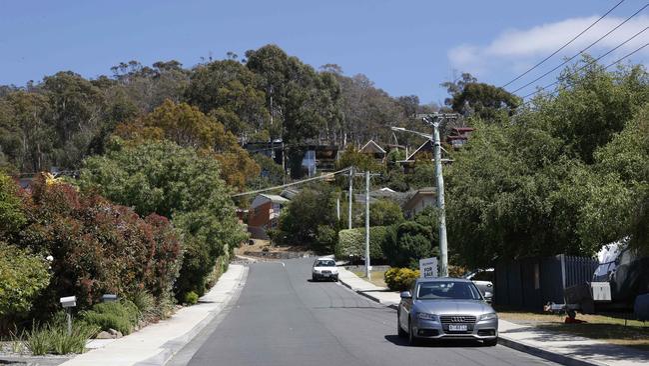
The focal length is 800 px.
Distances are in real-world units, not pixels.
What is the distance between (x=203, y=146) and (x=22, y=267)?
55.8 m

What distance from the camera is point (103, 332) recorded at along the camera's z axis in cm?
2056

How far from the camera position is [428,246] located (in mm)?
58500

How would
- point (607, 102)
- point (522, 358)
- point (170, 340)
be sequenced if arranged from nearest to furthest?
point (522, 358)
point (170, 340)
point (607, 102)

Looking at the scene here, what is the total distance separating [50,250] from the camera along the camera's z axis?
19.7 metres

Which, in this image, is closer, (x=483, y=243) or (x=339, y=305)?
(x=483, y=243)

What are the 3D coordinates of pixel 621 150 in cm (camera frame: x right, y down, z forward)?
(761, -83, 2044)

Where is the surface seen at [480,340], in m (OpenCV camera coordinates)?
(3.41, 3.43, 17.39)

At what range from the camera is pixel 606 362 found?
13.5m

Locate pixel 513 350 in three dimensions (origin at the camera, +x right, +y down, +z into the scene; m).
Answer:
(4.03, 3.56, 16.98)

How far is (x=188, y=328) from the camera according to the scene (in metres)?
24.4

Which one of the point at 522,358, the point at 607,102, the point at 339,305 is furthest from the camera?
the point at 339,305

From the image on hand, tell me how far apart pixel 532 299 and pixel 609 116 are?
7.42 m

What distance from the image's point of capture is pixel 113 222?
21938 millimetres

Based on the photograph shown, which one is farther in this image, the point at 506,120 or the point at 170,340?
the point at 506,120

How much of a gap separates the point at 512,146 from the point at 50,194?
17344mm

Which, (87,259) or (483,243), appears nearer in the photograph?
(87,259)

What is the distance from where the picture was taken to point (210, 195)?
3853 cm

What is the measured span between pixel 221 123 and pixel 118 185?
1695 inches

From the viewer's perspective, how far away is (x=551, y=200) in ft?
89.1

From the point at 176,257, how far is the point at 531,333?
13.8 m

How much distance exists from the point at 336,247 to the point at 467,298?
6174 cm

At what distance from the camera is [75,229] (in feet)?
64.9
